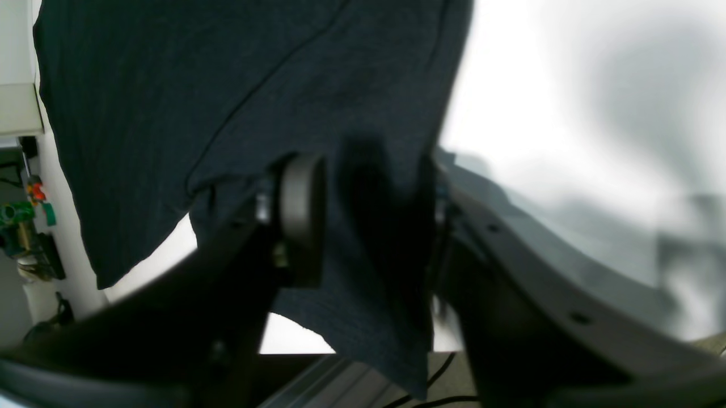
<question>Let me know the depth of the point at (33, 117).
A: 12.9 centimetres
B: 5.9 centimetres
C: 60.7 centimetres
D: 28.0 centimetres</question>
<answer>C</answer>
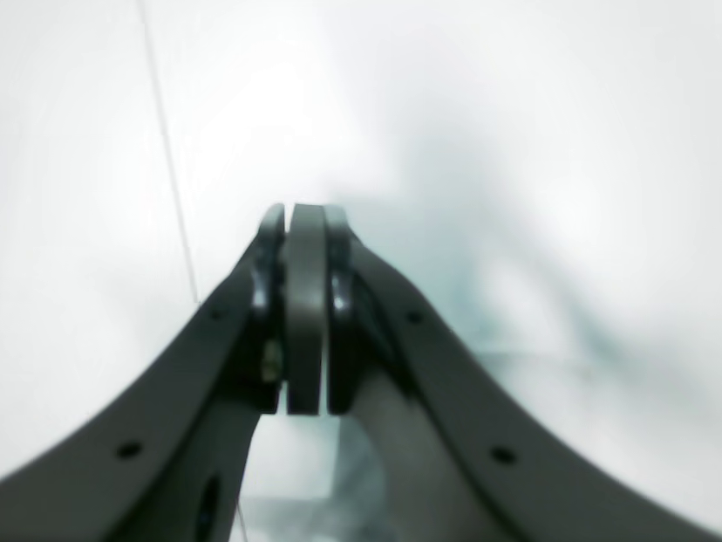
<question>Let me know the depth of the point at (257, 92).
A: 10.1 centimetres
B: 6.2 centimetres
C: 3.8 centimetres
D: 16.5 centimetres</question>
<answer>D</answer>
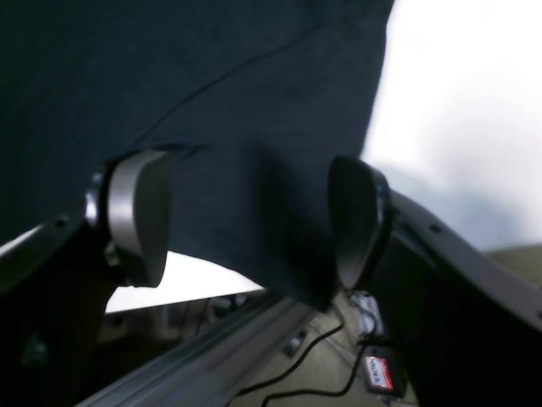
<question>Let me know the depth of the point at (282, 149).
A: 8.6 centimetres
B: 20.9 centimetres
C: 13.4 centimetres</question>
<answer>B</answer>
